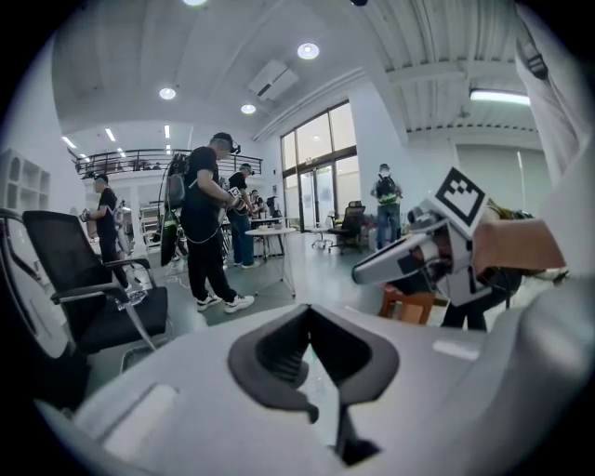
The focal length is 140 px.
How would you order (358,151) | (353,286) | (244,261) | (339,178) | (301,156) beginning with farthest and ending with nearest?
(301,156), (339,178), (358,151), (244,261), (353,286)

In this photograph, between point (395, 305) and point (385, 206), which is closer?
point (395, 305)

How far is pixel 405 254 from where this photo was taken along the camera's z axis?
5.18 inches

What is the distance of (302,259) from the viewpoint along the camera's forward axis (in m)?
2.455

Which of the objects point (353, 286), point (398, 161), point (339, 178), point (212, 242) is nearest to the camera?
point (212, 242)

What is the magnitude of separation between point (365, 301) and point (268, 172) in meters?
6.084

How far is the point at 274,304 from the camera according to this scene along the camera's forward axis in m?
1.225

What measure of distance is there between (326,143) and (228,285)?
4.724 metres

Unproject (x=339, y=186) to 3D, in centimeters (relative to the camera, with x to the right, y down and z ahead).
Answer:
(111.5, -149.2, 408.8)

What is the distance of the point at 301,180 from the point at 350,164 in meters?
1.915

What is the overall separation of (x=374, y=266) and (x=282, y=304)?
1.272 meters

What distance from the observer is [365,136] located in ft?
9.849

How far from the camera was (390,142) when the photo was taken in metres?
2.672

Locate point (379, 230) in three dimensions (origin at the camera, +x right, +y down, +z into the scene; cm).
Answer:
(148.7, -9.8, 253.4)

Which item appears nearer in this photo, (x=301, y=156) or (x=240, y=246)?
(x=240, y=246)

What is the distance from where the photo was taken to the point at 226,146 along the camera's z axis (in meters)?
1.042

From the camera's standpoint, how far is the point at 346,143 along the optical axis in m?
3.628

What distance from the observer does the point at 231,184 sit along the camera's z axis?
1.855 m

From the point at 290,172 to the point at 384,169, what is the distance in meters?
3.677

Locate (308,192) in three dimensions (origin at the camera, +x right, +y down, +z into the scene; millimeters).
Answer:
(175, -1508, 4874)

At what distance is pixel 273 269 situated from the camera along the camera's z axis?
82.36 inches

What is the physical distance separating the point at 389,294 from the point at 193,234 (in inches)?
63.23

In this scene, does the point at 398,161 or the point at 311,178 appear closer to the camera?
the point at 398,161
